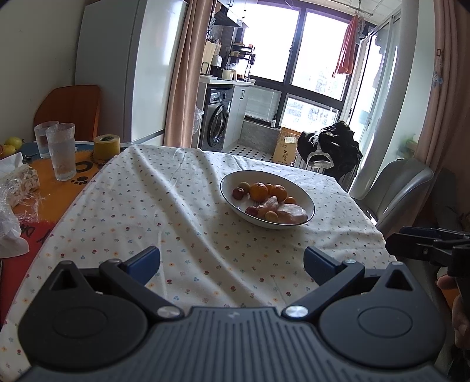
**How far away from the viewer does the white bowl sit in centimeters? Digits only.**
49.3

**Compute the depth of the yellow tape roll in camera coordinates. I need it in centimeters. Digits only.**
52.2

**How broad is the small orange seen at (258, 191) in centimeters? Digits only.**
4.1

